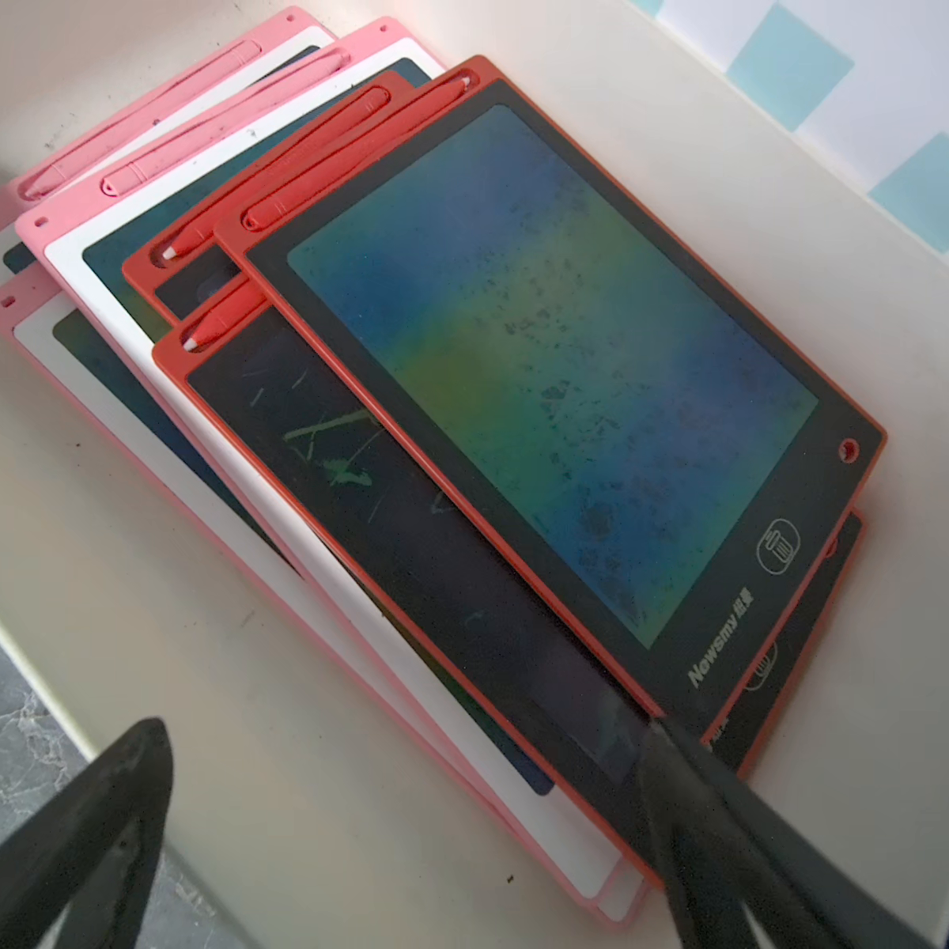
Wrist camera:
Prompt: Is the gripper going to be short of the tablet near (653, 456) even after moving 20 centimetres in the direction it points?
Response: nope

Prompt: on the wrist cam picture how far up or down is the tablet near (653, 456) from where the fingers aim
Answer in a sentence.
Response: I'd say 0.9 centimetres up.

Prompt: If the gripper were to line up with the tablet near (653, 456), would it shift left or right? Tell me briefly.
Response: Confirmed: right.

